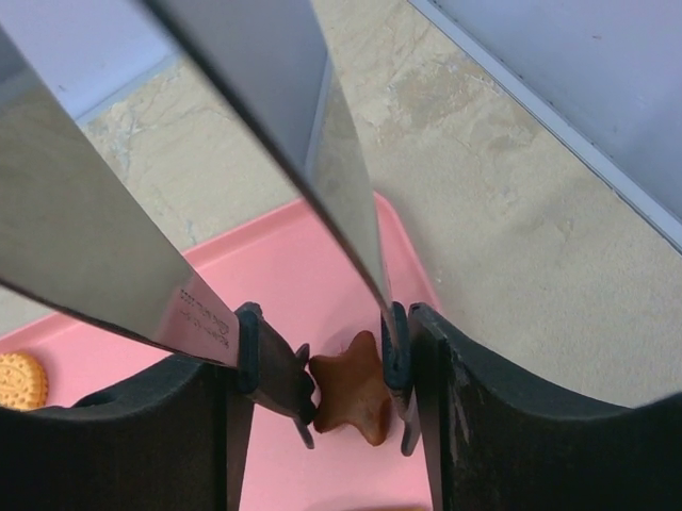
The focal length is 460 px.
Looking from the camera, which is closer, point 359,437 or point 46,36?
point 359,437

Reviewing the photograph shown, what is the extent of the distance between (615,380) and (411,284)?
98 mm

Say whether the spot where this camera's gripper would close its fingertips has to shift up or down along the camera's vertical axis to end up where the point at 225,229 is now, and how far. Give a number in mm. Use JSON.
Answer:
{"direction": "up", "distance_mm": 33}

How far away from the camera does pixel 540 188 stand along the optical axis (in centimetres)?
23.6

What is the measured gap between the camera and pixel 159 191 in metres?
0.30

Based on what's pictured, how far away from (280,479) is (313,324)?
0.07 metres

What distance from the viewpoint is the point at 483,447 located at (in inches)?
2.69

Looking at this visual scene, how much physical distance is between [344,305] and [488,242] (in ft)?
0.26

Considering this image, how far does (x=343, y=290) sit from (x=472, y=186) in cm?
8.8

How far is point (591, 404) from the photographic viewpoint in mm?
71

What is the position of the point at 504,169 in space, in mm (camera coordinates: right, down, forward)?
(86, -45, 245)

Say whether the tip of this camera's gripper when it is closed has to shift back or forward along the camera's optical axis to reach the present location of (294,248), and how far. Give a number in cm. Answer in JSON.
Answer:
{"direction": "forward", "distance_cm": 10.4}

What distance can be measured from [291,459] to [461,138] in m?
0.19

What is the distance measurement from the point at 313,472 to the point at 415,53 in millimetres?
243

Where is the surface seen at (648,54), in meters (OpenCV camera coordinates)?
(0.145, -0.095, 0.218)

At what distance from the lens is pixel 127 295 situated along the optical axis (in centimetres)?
7.4

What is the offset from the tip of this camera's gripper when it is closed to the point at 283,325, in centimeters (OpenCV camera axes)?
(-2.8, 1.8, 9.0)

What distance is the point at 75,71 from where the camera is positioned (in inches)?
13.31

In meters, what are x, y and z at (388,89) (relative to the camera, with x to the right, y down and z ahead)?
(0.029, -0.100, 0.281)

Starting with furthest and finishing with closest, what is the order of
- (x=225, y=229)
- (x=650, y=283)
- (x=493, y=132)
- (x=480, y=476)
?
(x=225, y=229) > (x=493, y=132) > (x=650, y=283) > (x=480, y=476)

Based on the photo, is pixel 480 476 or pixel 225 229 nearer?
pixel 480 476

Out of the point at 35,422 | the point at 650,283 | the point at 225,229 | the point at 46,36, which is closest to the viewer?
the point at 35,422

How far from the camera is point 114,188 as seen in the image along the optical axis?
0.243 feet

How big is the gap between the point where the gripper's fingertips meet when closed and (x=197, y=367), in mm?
65

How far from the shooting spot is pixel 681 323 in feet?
0.66

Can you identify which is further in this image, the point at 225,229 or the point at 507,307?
the point at 225,229

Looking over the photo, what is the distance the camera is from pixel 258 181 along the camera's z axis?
280 mm
